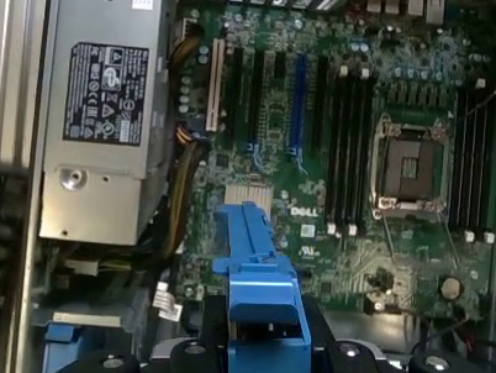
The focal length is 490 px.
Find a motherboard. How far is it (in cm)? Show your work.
Pixel: (352, 122)
Edges: (330, 309), (341, 15)
Size in the image = √((341 − 330)² + (309 − 15)²) = 294 px
Real size ≈ 28.6 cm
Depth = focal length × real size / size in the image = 490 × 28.6 / 294 = 47.7 cm
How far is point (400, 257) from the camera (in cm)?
47.2
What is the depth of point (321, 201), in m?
0.469
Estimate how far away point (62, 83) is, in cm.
31.4
